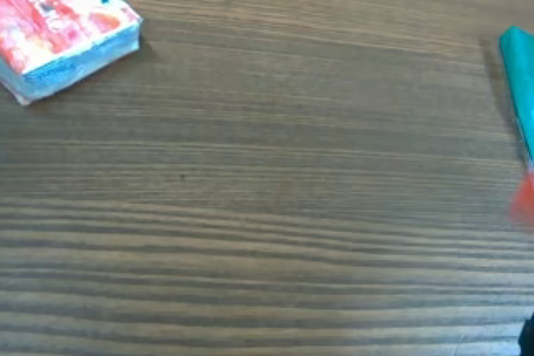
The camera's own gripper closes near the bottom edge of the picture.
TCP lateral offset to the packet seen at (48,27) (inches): 3.6 to the left
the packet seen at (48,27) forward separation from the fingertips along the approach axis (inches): 7.1
